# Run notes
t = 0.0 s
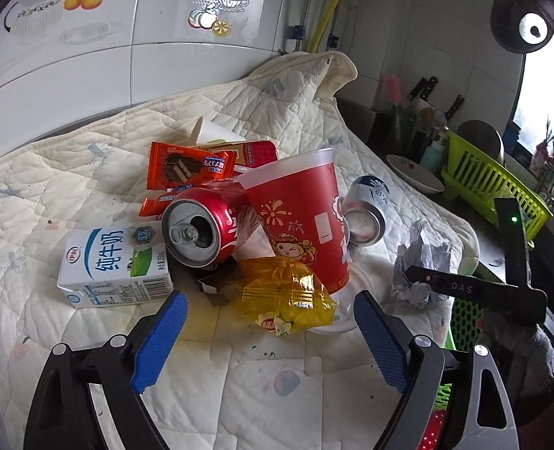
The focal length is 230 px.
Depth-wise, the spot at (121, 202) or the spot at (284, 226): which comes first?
When the spot at (121, 202) and the spot at (284, 226) are compared by distance to the camera, the closer is the spot at (284, 226).
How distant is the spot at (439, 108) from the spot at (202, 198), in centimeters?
From the spot at (202, 198) to the spot at (439, 108) it is 93.2 centimetres.
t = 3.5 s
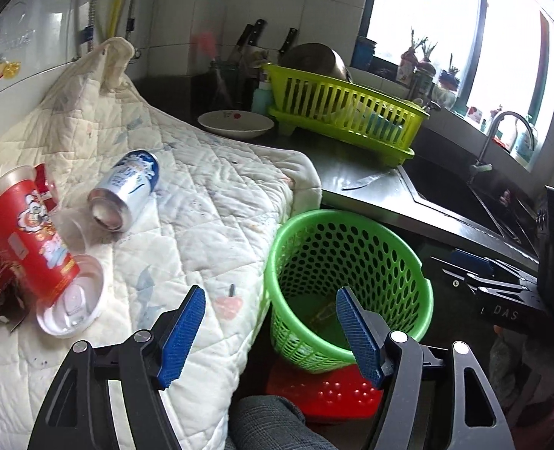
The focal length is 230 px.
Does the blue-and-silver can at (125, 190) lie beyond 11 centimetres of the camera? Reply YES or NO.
YES
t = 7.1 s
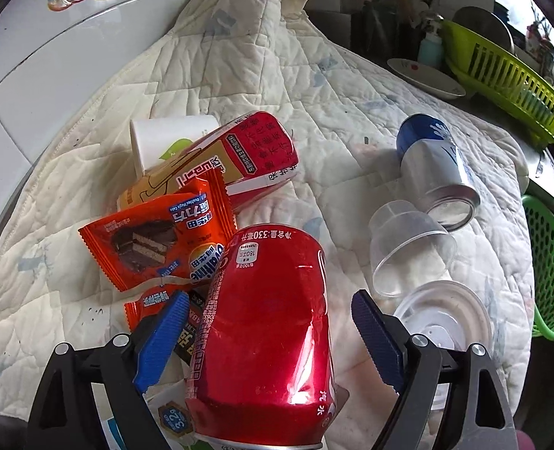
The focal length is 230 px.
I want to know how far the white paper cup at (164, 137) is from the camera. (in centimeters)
From where the picture was taken, the white paper cup at (164, 137) is about 17.3 centimetres away.
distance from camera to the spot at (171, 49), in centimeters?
The spot at (171, 49) appears at a camera distance of 20.7 centimetres.
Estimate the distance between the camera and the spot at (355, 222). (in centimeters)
In camera coordinates, the spot at (355, 222) has a depth of 19.2 centimetres.
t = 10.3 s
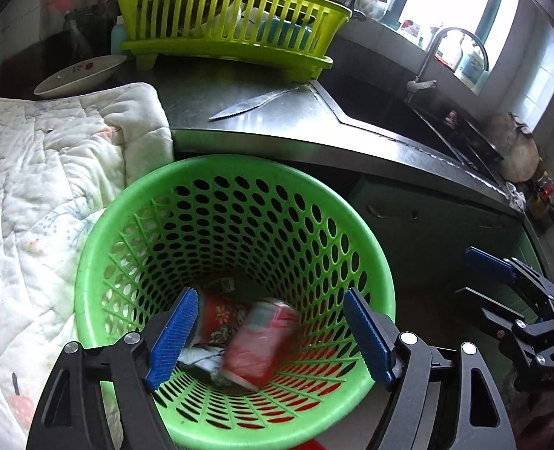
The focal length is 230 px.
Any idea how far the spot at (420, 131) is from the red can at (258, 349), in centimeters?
The distance from the spot at (420, 131) to the red can at (258, 349) is 67.8 centimetres.
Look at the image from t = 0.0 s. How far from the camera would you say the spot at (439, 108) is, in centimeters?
The z-distance from the camera to the spot at (439, 108) is 64.4 centimetres.
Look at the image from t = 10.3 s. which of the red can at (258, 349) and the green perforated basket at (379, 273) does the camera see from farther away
Comparing the red can at (258, 349) with the green perforated basket at (379, 273), the object at greater depth is the red can.
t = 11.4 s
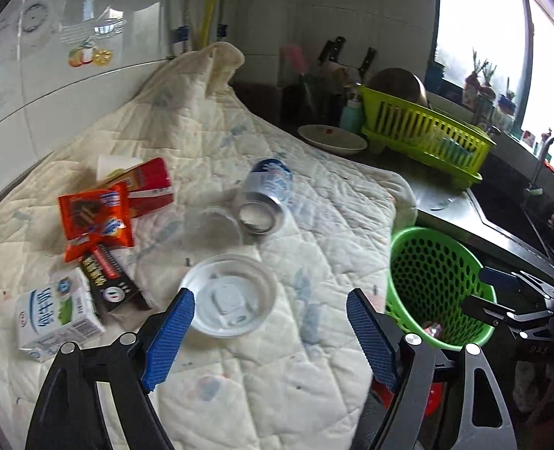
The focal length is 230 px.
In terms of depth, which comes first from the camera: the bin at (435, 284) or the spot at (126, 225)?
Of the bin at (435, 284) and the spot at (126, 225), the camera is closer to the spot at (126, 225).
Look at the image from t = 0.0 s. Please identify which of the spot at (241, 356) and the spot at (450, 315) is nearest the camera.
In the comparison between the spot at (241, 356) and the spot at (450, 315), the closer to the camera is the spot at (241, 356).
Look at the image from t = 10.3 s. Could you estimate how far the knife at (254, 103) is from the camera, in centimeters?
Seen from the camera, the knife at (254, 103) lies at a depth of 27.3 centimetres.
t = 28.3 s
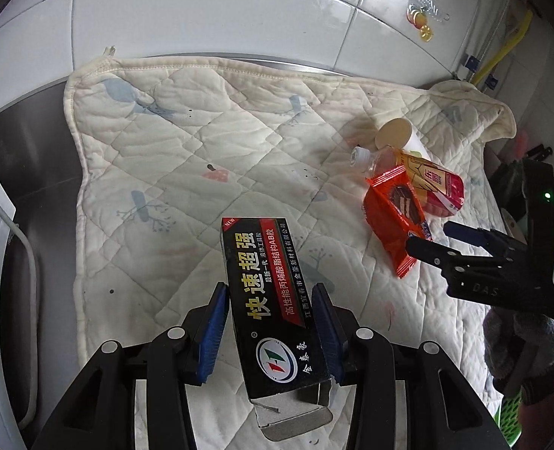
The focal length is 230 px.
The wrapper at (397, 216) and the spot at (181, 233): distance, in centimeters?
The distance from the wrapper at (397, 216) to the spot at (181, 233) is 20.2 centimetres.
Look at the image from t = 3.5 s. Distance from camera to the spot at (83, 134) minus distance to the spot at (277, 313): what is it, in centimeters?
Subtracting the depth of the spot at (277, 313) from that of the spot at (83, 134) gives 5.5 centimetres.
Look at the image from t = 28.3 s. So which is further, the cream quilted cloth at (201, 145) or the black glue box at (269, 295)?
Of the two, the cream quilted cloth at (201, 145) and the black glue box at (269, 295), the farther is the cream quilted cloth.
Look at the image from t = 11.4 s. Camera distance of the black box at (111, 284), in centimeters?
The distance from the camera to the black box at (111, 284) is 19.2 centimetres.
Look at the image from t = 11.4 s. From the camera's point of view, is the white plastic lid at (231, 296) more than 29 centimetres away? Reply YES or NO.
NO
